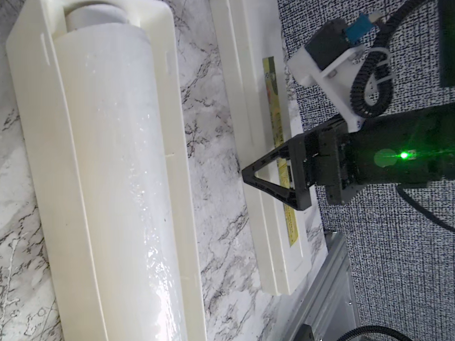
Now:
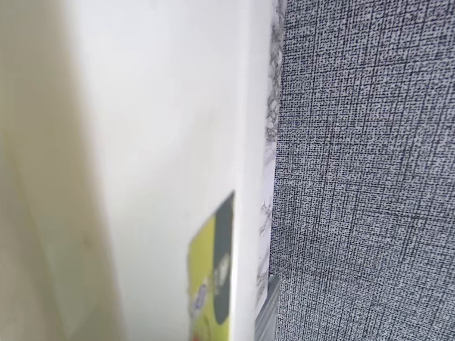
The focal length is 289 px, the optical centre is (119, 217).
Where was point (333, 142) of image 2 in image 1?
hidden
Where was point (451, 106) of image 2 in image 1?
out of view
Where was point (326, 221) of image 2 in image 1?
hidden
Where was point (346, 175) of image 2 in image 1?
hidden
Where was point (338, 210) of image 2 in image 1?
hidden
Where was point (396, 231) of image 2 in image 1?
out of view
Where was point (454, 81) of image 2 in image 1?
out of view
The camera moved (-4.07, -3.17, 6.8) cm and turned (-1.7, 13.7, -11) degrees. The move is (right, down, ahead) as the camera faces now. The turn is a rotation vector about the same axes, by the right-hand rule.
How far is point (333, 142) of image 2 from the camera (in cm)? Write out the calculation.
In image 1: hidden, so can't triangulate
Depth by eye ≈ 42.4 cm
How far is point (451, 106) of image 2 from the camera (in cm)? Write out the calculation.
In image 1: out of view, so can't triangulate
Depth by eye ≈ 33.7 cm
